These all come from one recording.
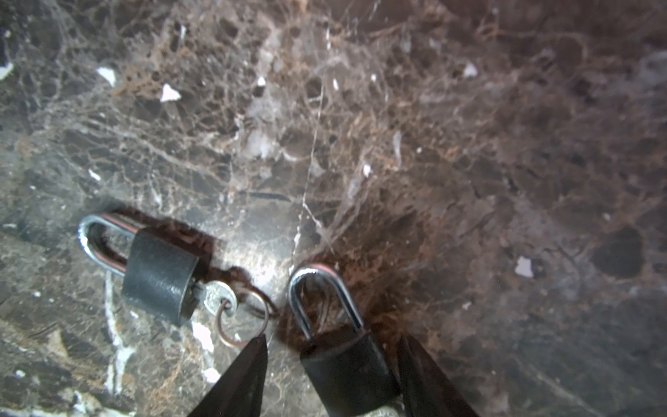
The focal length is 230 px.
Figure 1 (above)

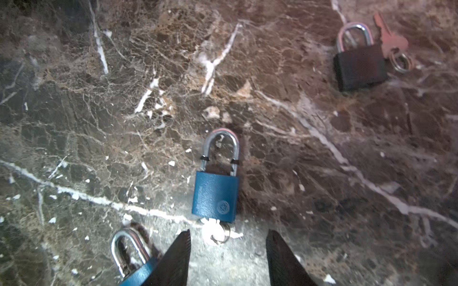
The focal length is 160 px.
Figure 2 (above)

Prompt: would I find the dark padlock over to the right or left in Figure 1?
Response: left

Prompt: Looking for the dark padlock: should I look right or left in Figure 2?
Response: right

